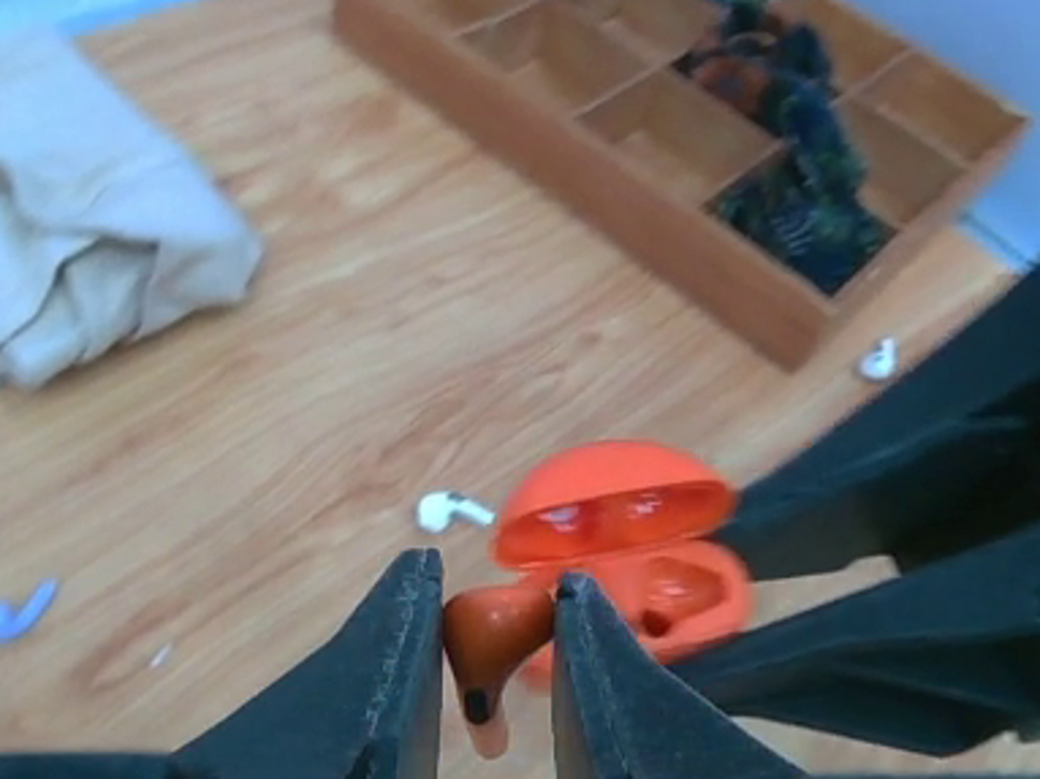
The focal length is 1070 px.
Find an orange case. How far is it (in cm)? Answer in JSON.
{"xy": [623, 514], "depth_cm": 19.7}
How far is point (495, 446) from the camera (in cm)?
48.8
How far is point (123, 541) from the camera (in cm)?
42.6
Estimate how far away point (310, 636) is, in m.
0.417
